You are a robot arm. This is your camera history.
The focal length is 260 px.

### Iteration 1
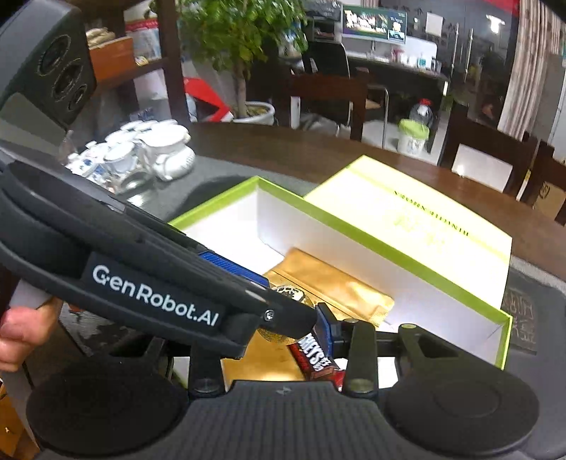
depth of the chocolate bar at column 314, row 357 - 19.7 centimetres
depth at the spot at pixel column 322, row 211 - 23.3 centimetres

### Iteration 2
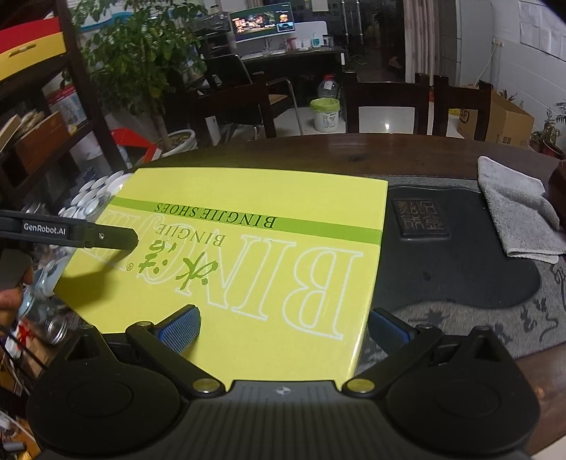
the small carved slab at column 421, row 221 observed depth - 39.9 centimetres
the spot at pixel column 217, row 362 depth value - 12.4 centimetres
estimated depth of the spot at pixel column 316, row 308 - 12.9 centimetres
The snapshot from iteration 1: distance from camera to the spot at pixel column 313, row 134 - 55.1 centimetres

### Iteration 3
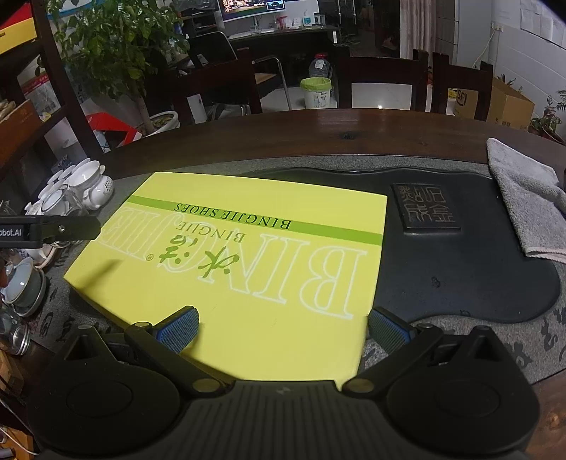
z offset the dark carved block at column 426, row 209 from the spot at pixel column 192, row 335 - 19.6 centimetres

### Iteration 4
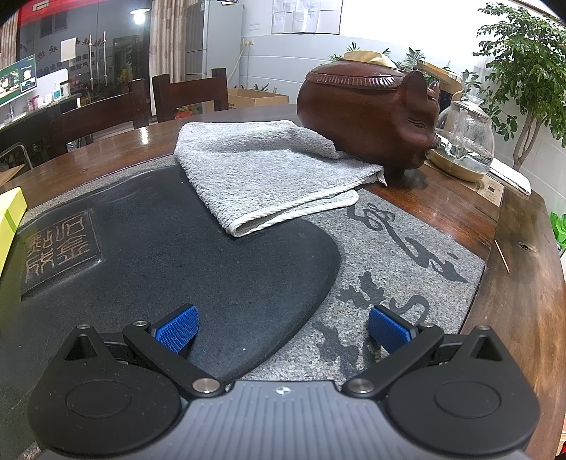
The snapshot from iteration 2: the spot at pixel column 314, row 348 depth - 11.9 centimetres
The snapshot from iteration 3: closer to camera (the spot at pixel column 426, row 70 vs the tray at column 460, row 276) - the tray at column 460, row 276
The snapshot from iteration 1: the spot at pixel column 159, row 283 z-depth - 6.5 centimetres
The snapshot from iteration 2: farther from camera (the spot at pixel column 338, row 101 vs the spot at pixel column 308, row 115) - the spot at pixel column 308, row 115
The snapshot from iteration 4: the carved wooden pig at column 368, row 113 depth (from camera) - 27.5 centimetres
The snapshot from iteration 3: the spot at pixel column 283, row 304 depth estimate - 16.6 centimetres
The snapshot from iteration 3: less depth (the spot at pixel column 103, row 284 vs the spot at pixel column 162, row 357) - the spot at pixel column 162, row 357
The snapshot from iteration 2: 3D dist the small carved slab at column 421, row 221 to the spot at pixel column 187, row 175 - 37.0 centimetres
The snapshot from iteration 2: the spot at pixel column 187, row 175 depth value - 20.5 centimetres
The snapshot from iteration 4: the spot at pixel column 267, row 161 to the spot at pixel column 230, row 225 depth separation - 9.9 centimetres
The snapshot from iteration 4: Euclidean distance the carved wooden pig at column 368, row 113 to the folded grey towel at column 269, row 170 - 13.9 centimetres
